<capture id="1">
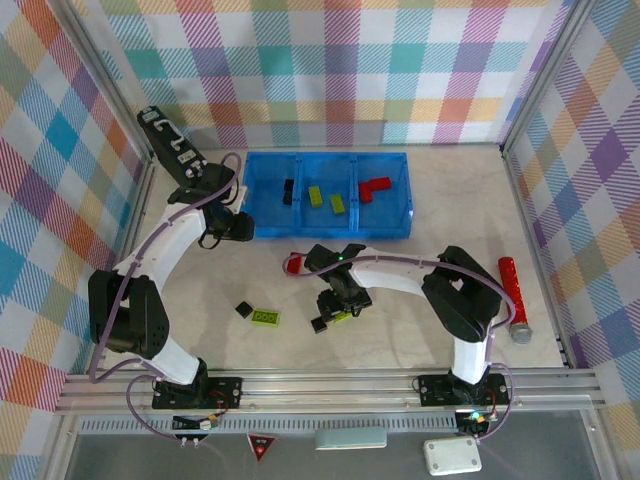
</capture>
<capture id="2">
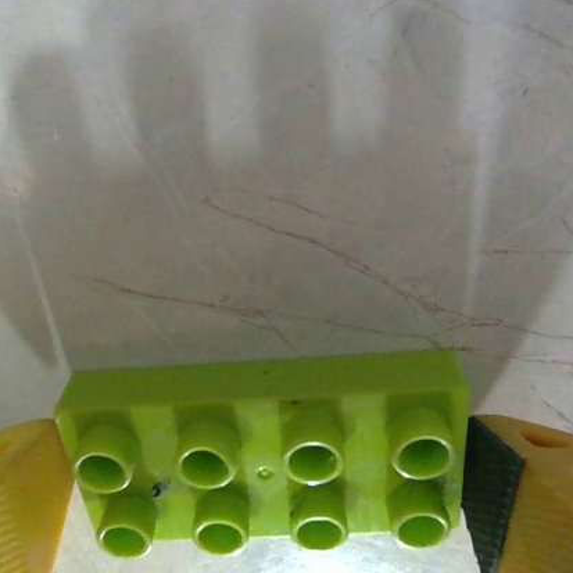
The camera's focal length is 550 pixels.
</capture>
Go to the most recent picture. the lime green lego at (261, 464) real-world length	6.0 centimetres
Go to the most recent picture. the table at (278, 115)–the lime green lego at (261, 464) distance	5.4 centimetres
